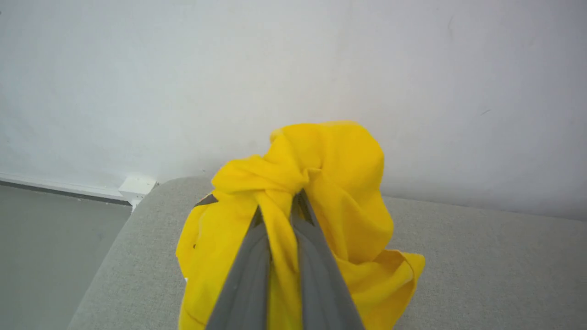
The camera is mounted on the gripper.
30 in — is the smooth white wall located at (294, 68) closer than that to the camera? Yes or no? yes
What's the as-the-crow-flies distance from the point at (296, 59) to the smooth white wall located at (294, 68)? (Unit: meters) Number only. 0.014
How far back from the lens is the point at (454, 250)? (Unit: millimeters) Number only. 323
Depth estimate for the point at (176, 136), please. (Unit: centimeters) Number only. 47.1
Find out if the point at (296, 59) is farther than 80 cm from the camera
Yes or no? no
